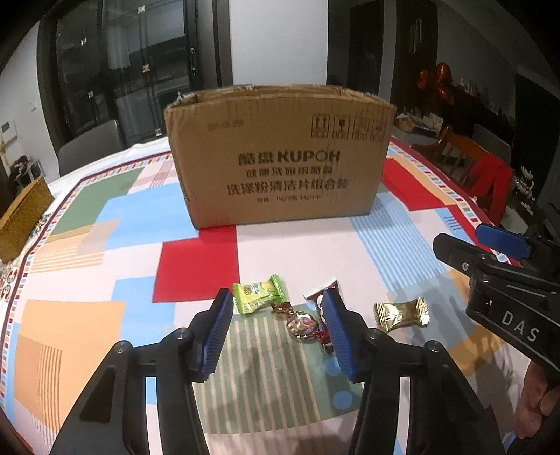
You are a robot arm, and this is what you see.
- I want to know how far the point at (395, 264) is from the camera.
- 0.217 meters
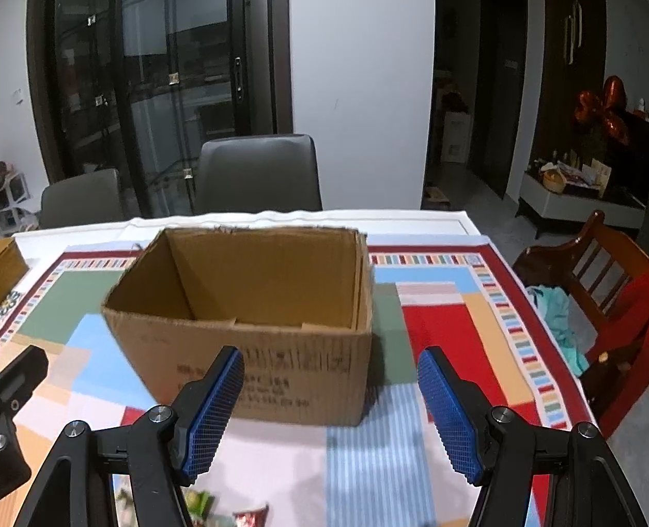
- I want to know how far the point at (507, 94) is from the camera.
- 2.210 meters
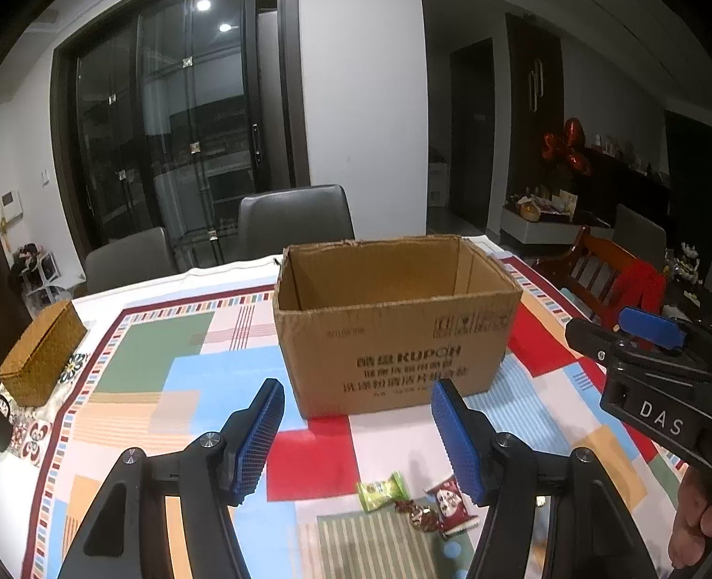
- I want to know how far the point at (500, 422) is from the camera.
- 0.280 meters
